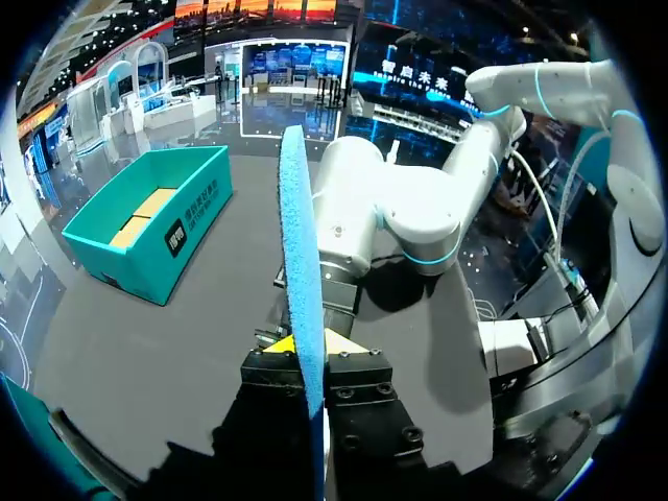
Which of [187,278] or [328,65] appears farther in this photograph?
[328,65]

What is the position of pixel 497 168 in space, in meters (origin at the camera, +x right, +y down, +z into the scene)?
(0.313, -0.149, 0.295)

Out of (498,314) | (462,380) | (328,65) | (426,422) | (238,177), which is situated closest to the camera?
(426,422)

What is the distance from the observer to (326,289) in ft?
0.727

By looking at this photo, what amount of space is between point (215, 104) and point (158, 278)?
16.909 feet

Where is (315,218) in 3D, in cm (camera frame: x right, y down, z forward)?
(-1.3, -3.6, 25.7)

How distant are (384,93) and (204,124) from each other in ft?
11.335

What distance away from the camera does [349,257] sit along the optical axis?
239 mm

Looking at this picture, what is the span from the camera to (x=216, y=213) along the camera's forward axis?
0.483m

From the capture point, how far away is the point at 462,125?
1.661 meters

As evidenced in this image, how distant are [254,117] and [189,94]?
196.7 centimetres

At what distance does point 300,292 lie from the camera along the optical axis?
7.2 centimetres

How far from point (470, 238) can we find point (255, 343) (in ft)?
7.363

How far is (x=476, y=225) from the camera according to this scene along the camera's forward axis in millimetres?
2079

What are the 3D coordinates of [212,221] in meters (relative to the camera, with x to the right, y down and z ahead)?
(-0.269, -0.066, 0.470)

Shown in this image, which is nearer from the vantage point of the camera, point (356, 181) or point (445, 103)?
point (356, 181)

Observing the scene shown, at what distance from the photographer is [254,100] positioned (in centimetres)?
345.3

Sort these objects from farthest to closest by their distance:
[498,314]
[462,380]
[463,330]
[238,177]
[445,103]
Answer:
[445,103]
[498,314]
[238,177]
[463,330]
[462,380]

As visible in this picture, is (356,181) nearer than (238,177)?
Yes

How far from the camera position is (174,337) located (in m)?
0.280

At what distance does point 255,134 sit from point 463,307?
147.26 inches

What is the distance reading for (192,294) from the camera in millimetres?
342

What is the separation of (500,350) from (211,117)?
5133mm
